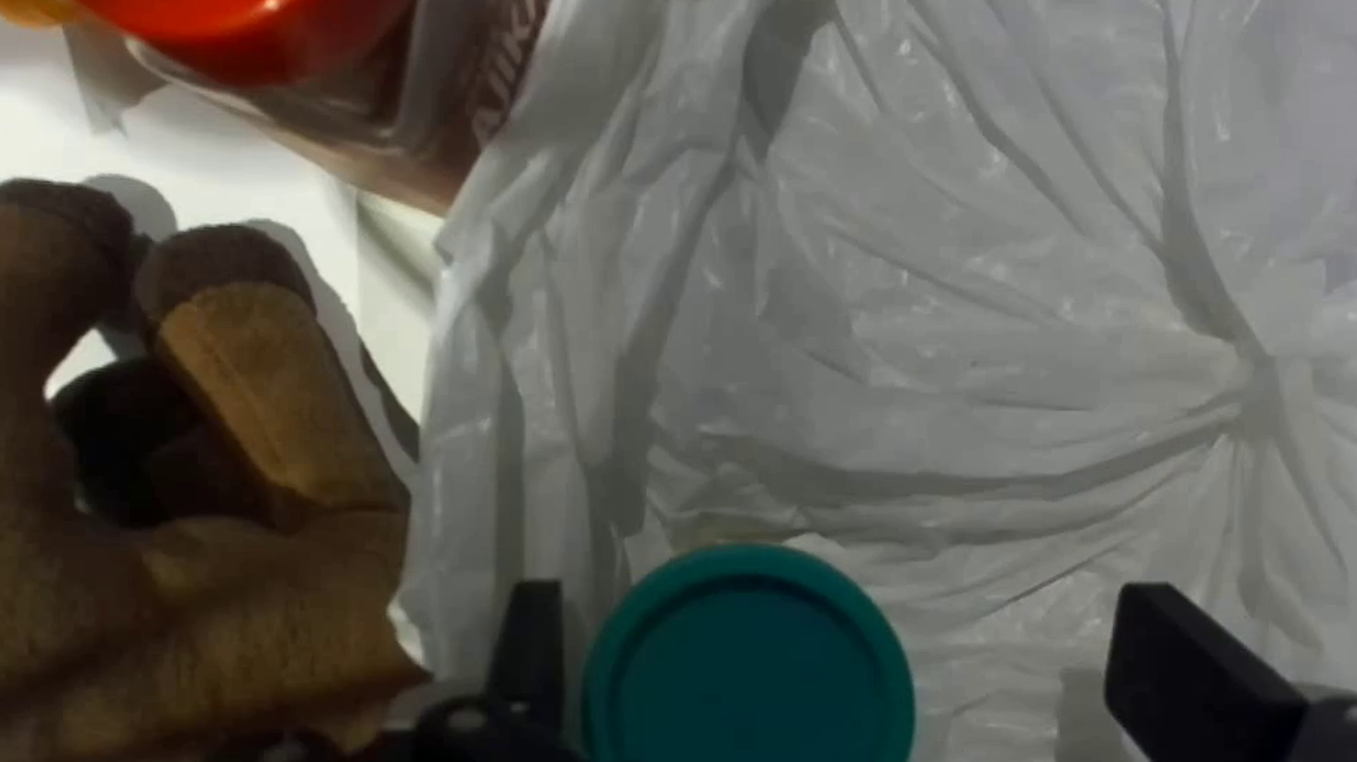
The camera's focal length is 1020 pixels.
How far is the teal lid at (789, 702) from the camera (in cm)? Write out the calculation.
Physical size ≈ 5.2 cm
Edges: (612, 614), (907, 761)
Size in pixels = √((907 - 612)² + (761 - 614)²) = 330 px
Depth = focal length × physical size / size in pixels = 1020 × 5.2 / 330 = 16.1 cm
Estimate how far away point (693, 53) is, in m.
0.191
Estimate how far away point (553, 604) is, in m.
0.145
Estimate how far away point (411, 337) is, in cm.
21.5
